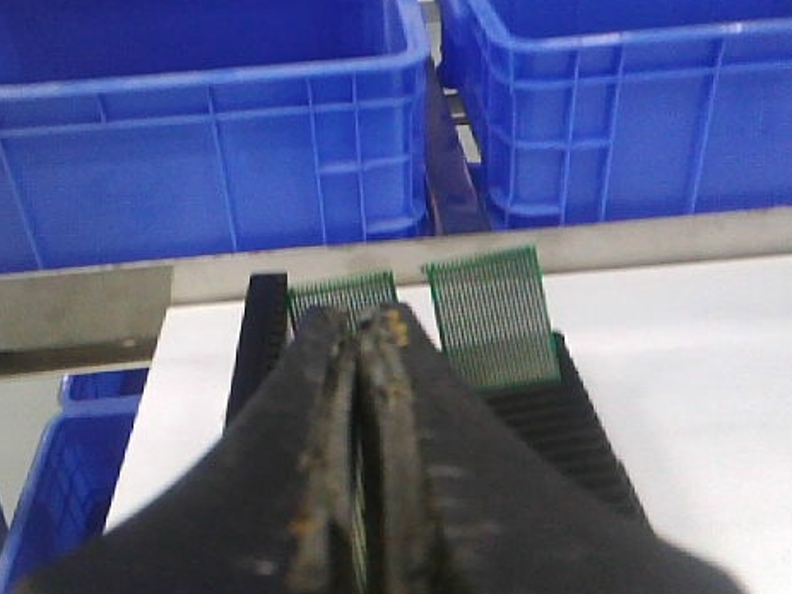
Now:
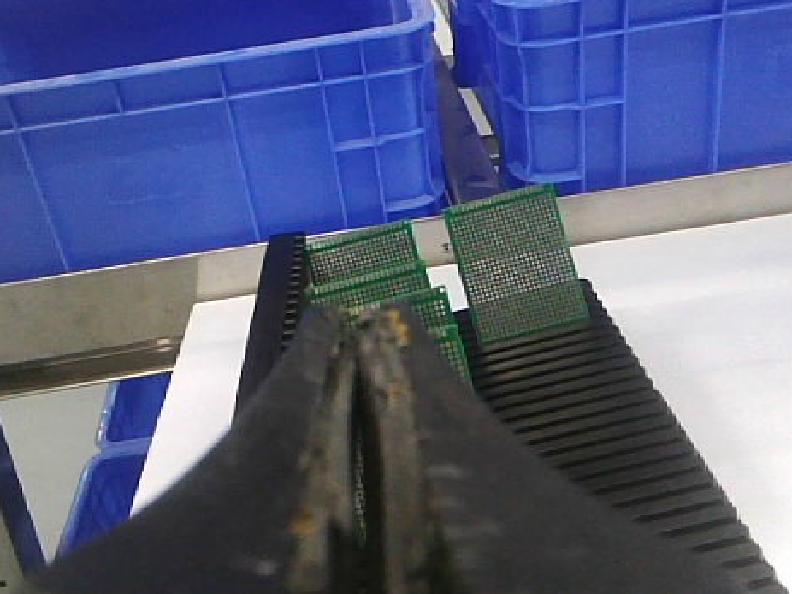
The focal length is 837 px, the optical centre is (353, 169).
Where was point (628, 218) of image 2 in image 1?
[603, 253]
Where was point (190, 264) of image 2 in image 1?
[166, 271]
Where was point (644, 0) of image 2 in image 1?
[640, 51]
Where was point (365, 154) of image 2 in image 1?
[349, 178]
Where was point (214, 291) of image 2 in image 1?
[189, 296]
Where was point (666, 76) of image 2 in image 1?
[654, 121]
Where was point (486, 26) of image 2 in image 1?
[480, 53]
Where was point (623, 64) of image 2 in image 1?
[613, 110]
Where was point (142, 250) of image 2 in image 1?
[118, 252]
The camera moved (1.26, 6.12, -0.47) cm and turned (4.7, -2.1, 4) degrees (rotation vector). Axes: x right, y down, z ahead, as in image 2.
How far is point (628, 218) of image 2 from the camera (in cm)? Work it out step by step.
In image 1: (603, 253)
Lens distortion: small
Without the rotation = (603, 253) rotated by (-4.7, 2.1, -4) degrees = (648, 305)
Parallax in y = 305 - 218 = 87 px
Pixels from centre = 305 - 169 = 136 px
Depth = (focal length * move down - pixels from centre * move ahead) / parallax = (837 * 6.12 - 136 * (-0.47)) / 87 = (5122.44 - (-63.92)) / 87 = 5186.36 / 87 = 59.6 cm
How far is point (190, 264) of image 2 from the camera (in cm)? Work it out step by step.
In image 1: (166, 271)
Lens distortion: small
Without the rotation = (166, 271) rotated by (-4.7, 2.1, -4) degrees = (206, 352)
Parallax in y = 352 - 264 = 88 px
Pixels from centre = 352 - 169 = 183 px
Depth = (focal length * move down - pixels from centre * move ahead) / parallax = (837 * 6.12 - 183 * (-0.47)) / 88 = (5122.44 - (-86.01)) / 88 = 5208.45 / 88 = 59.2 cm
